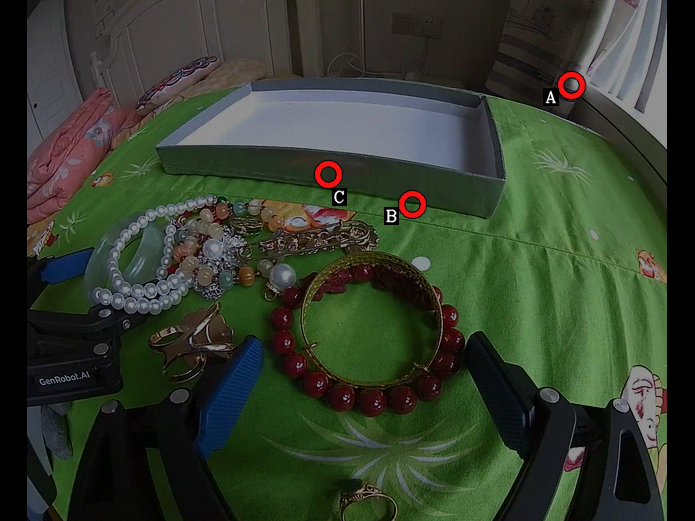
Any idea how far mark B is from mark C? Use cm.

5.8 centimeters

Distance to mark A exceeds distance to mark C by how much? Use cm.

13.5 centimeters

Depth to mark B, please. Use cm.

17.3 centimeters

